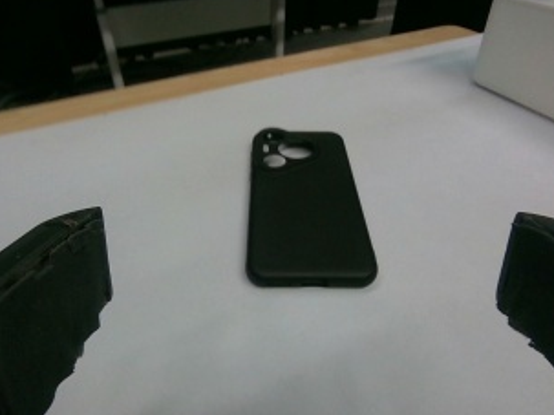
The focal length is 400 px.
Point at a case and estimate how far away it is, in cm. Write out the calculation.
Pixel: (309, 211)
Edges: (249, 207), (361, 207)
Size in the image = 361 - 249 = 112 px
Actual size ≈ 7.7 cm
Depth = focal length * actual size / size in the image = 400 * 7.7 / 112 = 27.5 cm
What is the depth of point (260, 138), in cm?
34.0
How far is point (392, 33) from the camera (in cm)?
150.5
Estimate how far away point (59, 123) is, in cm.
40.5
